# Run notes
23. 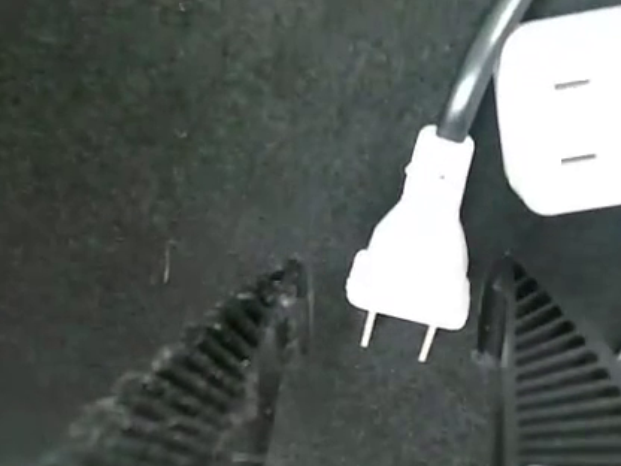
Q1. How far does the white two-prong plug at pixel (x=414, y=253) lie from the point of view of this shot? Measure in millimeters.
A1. 124

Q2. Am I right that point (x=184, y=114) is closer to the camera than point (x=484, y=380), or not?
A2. Yes

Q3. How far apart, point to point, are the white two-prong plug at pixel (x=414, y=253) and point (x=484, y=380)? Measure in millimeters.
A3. 43

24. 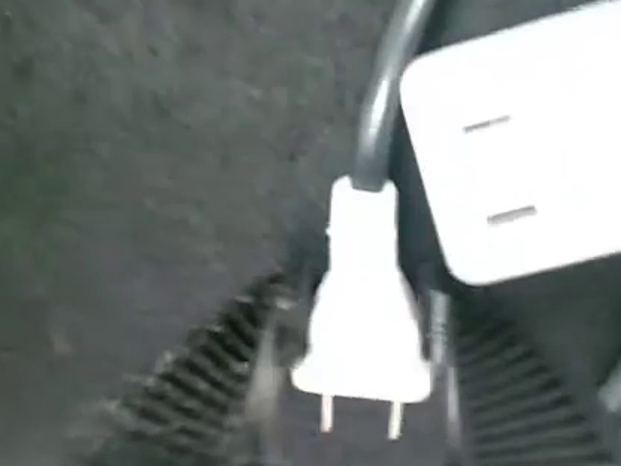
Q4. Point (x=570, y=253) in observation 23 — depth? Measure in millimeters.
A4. 129

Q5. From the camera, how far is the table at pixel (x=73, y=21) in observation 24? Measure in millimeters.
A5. 93

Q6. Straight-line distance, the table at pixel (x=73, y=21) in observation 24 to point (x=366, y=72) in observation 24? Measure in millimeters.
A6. 39

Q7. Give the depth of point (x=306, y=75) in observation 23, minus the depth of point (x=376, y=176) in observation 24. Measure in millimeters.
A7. 20

